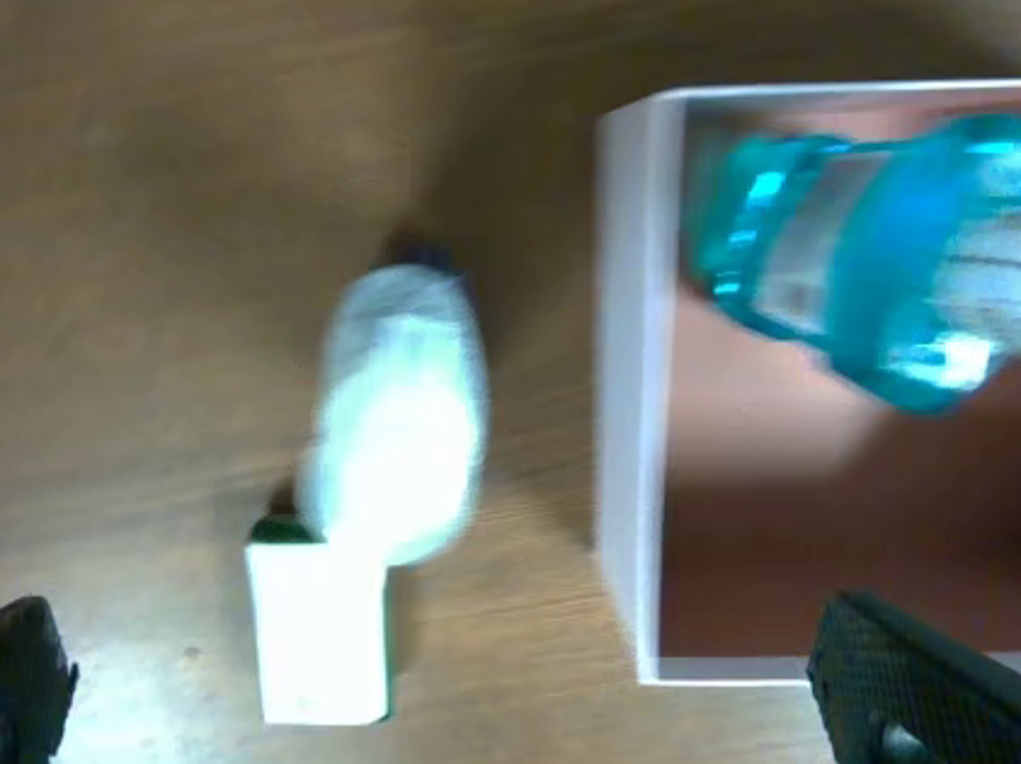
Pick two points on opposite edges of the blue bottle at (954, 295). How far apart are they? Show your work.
Physical size ≈ 6.6 cm
Edges: (939, 128), (964, 394)
Apparent size = √((964 − 939)² + (394 − 128)²) = 267 px
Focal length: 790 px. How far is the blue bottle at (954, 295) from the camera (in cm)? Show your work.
Distance = focal length × physical size ÷ apparent size = 790 × 6.6 ÷ 267 = 19.5 cm
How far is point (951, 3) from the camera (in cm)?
30.0
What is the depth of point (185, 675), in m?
0.370
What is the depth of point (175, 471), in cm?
34.7
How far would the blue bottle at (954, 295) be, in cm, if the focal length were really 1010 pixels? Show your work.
Distance = focal length × physical size ÷ apparent size = 1010 × 6.6 ÷ 267 = 25.0 cm
